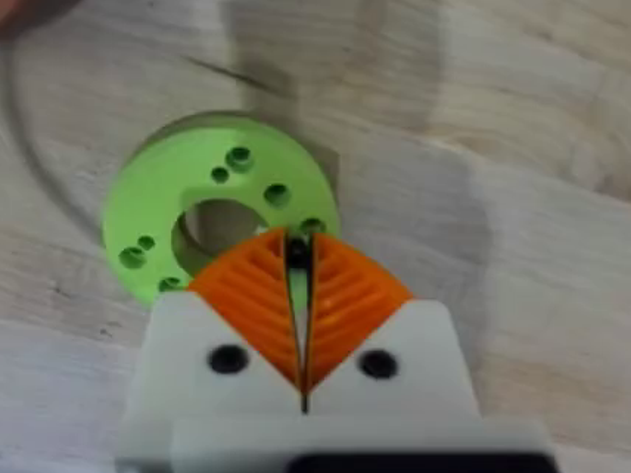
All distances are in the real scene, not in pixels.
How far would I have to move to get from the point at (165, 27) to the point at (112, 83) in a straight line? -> It's about 2.8 cm.
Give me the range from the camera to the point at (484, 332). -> Its depth is about 26.0 cm.
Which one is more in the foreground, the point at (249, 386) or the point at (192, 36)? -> The point at (249, 386) is closer to the camera.
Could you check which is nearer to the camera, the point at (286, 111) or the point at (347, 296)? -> The point at (347, 296), it seems.
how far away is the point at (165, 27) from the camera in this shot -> About 17.9 cm.
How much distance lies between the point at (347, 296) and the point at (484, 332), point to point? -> Around 12.0 cm, point to point.
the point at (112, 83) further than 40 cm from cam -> No
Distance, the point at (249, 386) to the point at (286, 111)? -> Around 10.6 cm.
